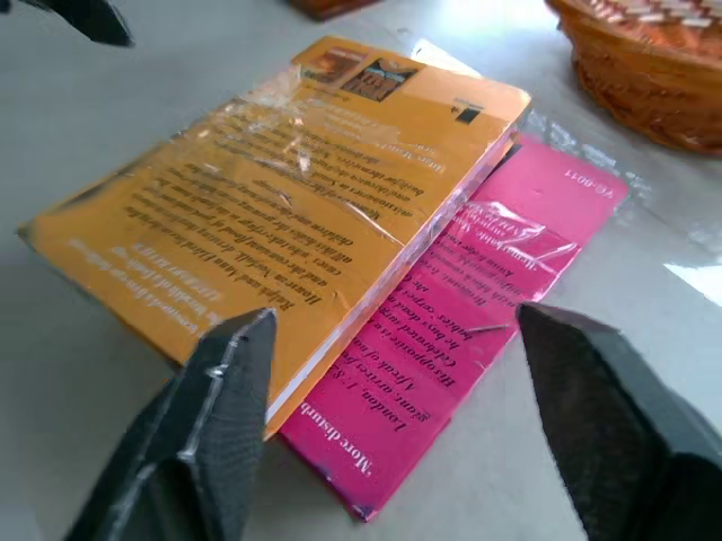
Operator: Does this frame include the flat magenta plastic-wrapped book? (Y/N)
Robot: Y
